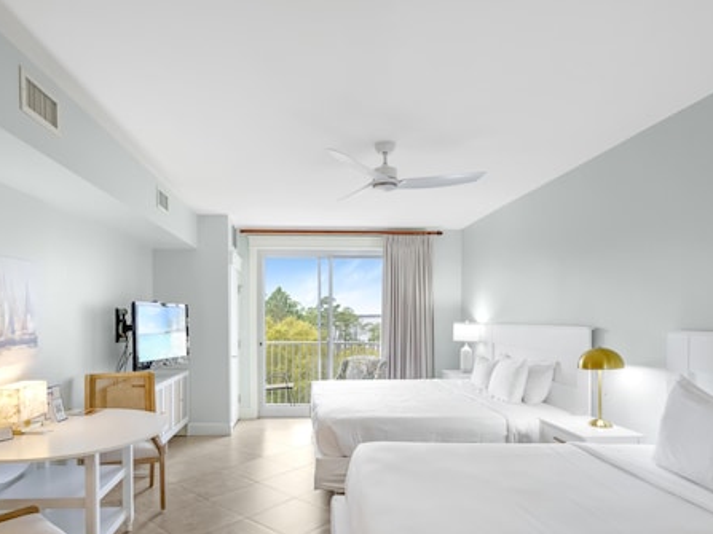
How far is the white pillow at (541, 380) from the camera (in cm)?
362.7
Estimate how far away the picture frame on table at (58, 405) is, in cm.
278.1
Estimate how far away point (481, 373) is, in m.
4.244
